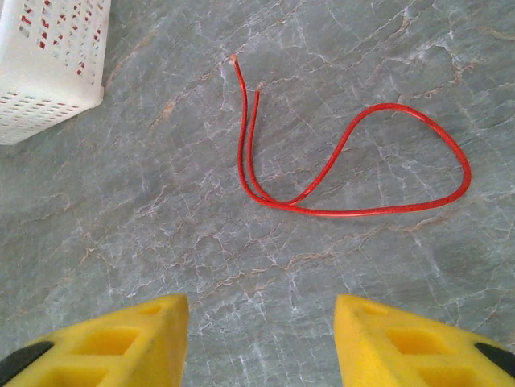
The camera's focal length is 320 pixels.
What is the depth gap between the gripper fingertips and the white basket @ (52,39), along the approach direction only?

25.1 cm in the pointing direction.

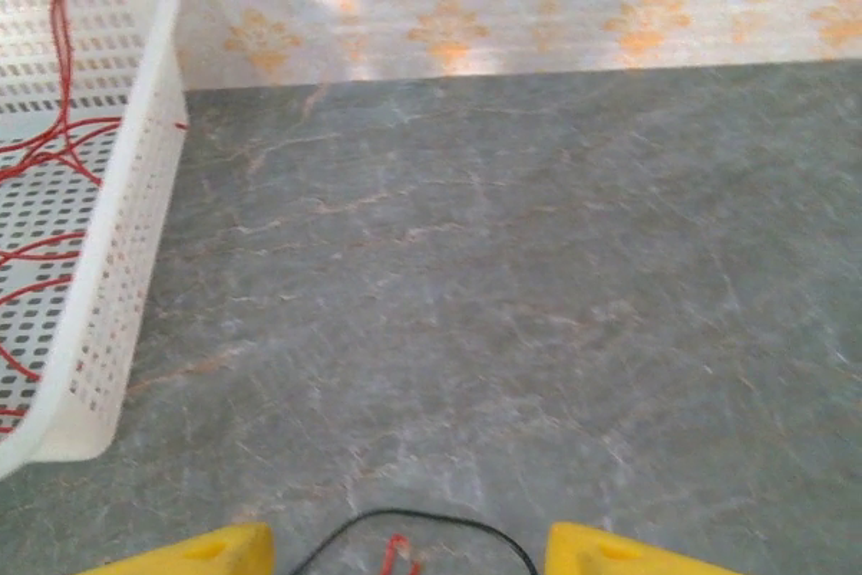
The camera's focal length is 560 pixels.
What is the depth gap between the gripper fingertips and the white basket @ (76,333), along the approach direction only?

15.5 cm in the pointing direction.

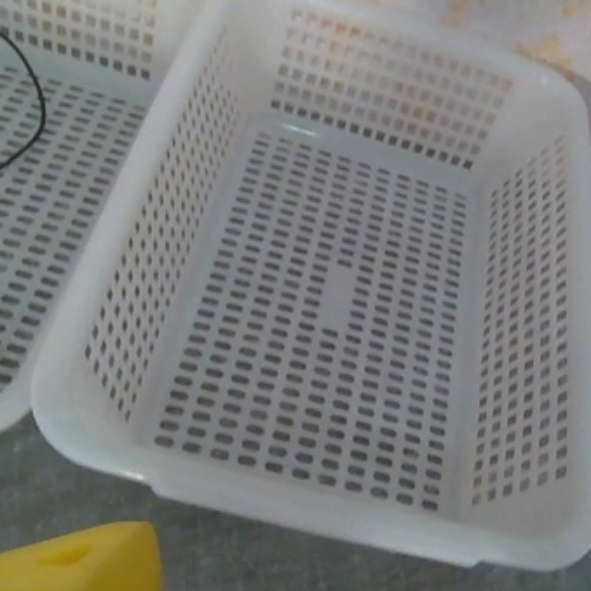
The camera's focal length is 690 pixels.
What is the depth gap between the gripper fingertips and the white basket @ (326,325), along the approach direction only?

32.5 cm in the pointing direction.

